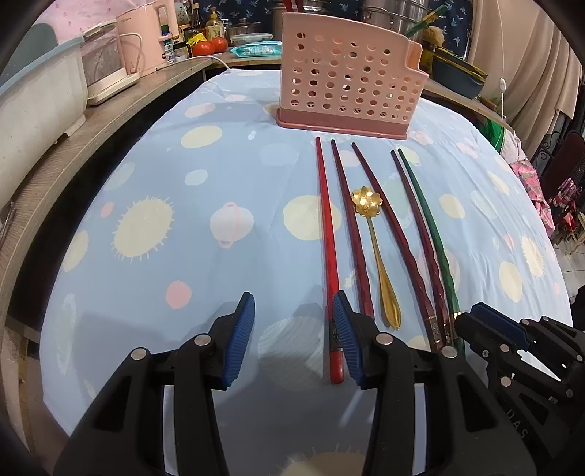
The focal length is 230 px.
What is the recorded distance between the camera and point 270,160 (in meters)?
0.217

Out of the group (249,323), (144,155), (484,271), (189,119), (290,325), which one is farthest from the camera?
(189,119)

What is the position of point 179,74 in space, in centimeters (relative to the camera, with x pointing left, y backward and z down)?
(24.0, -33.7, -34.3)

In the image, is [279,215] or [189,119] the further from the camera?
[189,119]

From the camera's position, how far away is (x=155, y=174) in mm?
203

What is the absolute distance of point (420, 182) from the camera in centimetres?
21.4

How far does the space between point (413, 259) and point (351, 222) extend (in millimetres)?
58

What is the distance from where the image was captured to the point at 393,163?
23.1 cm

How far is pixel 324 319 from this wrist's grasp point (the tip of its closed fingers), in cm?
2.6

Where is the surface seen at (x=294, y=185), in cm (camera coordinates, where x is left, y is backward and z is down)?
(-0.1, -19.8, -4.7)

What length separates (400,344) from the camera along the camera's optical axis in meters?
0.071

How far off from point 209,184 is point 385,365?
19.4 cm

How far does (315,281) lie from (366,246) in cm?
4.9

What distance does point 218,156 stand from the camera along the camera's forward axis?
0.219 m

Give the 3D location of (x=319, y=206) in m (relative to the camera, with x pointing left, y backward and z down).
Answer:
(-0.021, -0.185, -0.026)

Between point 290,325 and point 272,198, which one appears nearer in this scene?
point 290,325

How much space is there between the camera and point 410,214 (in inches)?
7.32

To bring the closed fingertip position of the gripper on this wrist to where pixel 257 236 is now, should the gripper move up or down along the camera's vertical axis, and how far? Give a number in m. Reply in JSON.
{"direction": "up", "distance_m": 0.035}

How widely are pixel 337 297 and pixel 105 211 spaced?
0.235 metres

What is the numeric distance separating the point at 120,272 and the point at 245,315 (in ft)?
0.395

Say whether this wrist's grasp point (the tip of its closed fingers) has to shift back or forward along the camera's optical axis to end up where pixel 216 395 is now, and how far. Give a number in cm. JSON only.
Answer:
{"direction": "back", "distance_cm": 2.9}

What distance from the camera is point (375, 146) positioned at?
9.73 inches

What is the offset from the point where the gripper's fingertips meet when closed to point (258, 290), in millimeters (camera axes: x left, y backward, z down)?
(22, -11, -1)

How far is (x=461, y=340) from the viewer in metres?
0.118

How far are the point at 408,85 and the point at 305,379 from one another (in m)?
0.315

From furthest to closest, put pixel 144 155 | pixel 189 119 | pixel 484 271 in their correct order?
1. pixel 189 119
2. pixel 144 155
3. pixel 484 271

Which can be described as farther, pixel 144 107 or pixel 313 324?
pixel 144 107
